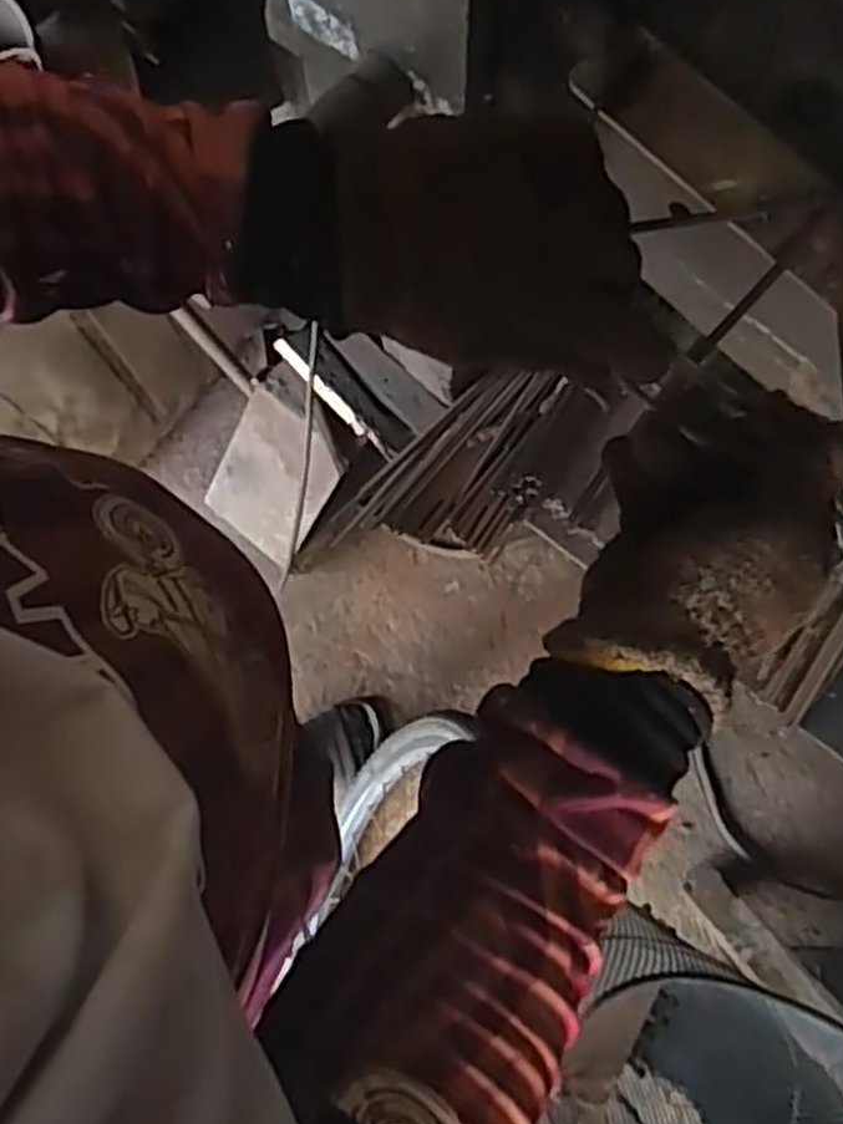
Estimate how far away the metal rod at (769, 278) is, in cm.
41.4
